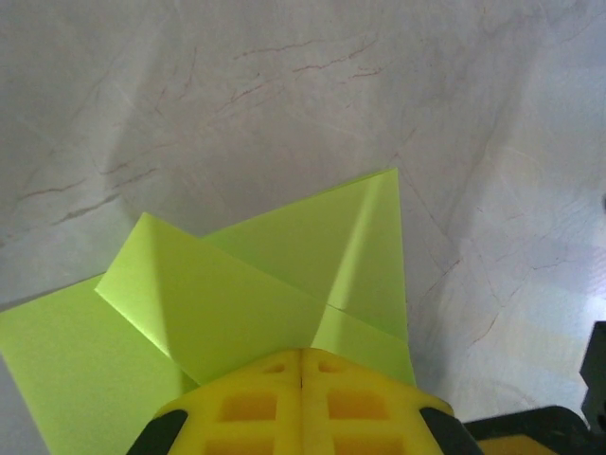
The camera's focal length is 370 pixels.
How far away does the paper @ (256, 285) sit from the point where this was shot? 8.1 centimeters
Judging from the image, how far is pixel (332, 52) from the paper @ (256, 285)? 5.7 centimeters
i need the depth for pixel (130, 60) 6.0 centimeters
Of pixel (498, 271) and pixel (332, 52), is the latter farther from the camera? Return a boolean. false
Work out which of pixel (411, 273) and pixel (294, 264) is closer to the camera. pixel (294, 264)
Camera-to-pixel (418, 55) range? 10.7 centimeters
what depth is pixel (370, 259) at 10.5 centimeters
